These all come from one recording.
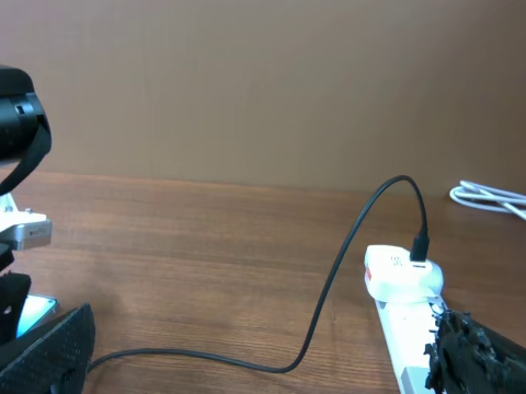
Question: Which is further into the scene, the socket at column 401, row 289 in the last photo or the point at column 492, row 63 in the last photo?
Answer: The point at column 492, row 63 in the last photo.

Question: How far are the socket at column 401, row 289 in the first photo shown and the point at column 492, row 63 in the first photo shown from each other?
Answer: 40.8 cm.

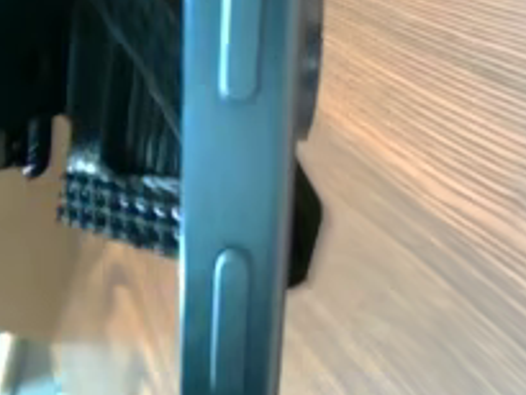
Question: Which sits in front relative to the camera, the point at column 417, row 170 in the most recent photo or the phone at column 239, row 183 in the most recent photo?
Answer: The phone at column 239, row 183 in the most recent photo.

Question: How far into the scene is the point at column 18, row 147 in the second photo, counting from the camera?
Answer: 17.0 cm.

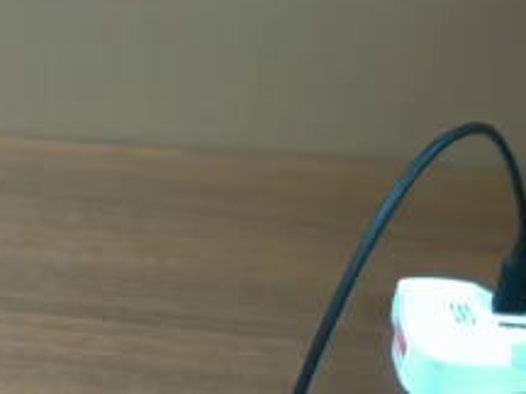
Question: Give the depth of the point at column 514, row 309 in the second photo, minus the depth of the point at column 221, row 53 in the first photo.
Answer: -29.0 cm.

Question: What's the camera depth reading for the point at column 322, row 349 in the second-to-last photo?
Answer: 35.6 cm.

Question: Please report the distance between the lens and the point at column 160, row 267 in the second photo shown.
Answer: 59.2 cm.

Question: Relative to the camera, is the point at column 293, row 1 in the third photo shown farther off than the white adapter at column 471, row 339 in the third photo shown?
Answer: Yes.

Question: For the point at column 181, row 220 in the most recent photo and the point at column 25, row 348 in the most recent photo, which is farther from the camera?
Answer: The point at column 181, row 220 in the most recent photo.

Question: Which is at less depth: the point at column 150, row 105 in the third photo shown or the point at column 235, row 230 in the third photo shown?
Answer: The point at column 235, row 230 in the third photo shown.

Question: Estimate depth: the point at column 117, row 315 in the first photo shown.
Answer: 34.1 cm.

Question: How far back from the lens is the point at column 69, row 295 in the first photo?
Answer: 36.1 cm.

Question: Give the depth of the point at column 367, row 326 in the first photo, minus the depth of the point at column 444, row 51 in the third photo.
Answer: -26.5 cm.

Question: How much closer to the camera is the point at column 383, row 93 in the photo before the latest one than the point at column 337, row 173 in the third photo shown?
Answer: 26.1 cm.

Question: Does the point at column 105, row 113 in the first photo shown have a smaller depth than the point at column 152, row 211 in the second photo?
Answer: No.

